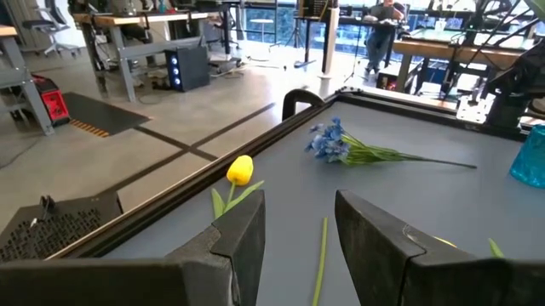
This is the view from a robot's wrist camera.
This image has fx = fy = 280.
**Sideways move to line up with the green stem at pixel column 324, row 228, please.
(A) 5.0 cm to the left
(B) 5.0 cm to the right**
B

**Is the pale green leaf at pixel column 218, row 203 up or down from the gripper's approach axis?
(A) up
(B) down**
B

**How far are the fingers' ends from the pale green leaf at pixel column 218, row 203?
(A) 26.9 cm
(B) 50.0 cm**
A

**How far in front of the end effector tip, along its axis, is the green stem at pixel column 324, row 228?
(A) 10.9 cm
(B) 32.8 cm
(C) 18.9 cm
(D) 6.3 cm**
C

